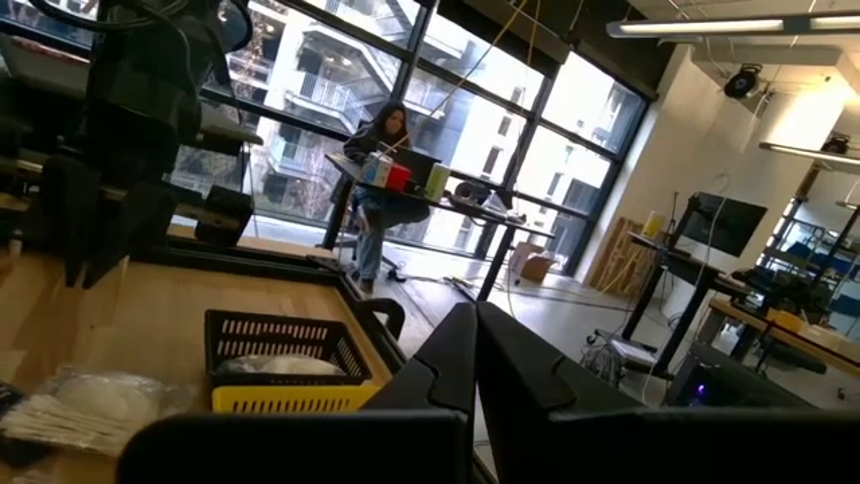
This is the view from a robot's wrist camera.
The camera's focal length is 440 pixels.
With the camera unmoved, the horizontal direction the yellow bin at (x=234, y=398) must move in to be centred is right.
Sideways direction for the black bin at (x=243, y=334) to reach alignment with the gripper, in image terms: right.
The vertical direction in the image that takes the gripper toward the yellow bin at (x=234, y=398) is down.
